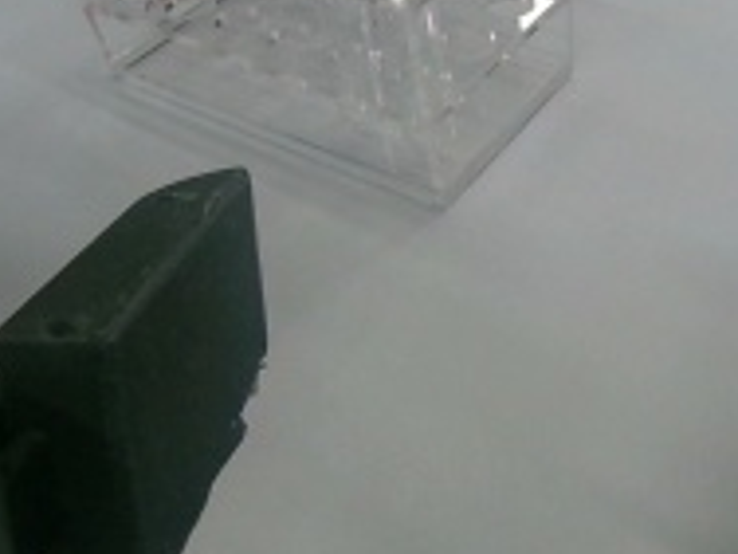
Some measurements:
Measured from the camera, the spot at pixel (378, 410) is 214 mm away.
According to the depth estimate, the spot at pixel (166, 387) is 79 mm from the camera.
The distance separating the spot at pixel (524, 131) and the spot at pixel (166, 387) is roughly 218 mm.
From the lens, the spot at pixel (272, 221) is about 268 mm away.
